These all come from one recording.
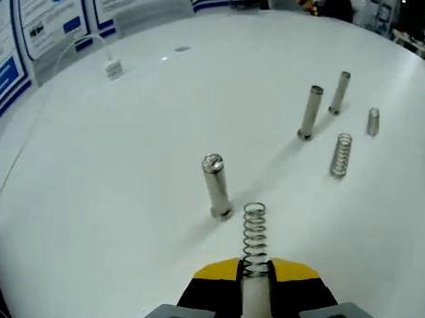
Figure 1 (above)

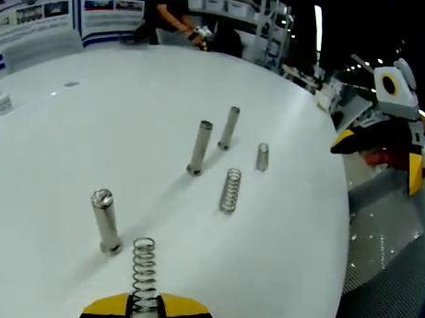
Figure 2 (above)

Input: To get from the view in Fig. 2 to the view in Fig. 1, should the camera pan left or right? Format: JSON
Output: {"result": "left"}
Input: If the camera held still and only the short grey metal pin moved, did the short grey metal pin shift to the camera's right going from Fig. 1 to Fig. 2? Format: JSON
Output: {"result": "no"}
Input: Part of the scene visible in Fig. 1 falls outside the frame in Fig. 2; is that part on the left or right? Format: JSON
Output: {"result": "left"}
